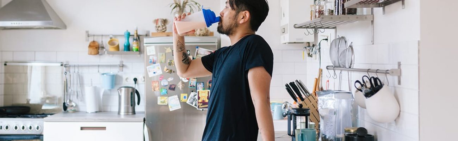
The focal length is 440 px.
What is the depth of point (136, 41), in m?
4.246
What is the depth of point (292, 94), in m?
2.816
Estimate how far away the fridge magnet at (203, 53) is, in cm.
385.9
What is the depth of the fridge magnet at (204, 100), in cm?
389.5
